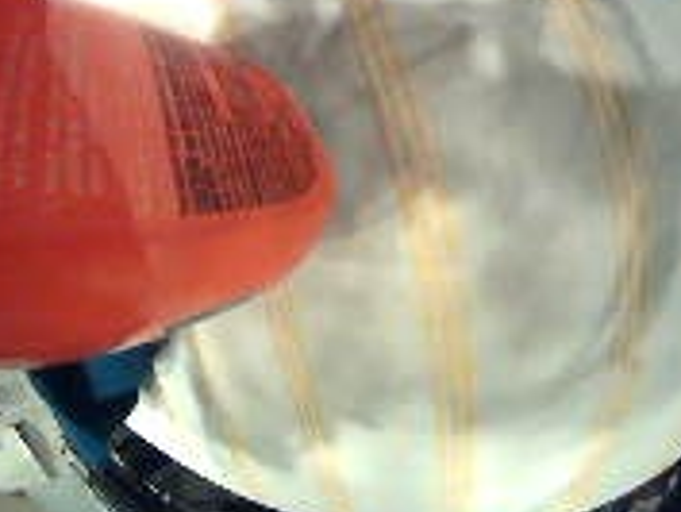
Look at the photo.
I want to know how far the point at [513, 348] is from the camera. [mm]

Close to 97 millimeters.

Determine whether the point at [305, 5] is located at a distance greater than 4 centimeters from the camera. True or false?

true

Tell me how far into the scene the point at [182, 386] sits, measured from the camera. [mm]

I'd say 176 millimeters.

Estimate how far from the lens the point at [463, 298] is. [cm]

Depth: 9.9 centimeters.

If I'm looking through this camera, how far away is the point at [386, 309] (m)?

0.109 meters or so.

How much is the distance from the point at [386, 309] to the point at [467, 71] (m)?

Around 0.085 meters, point to point.

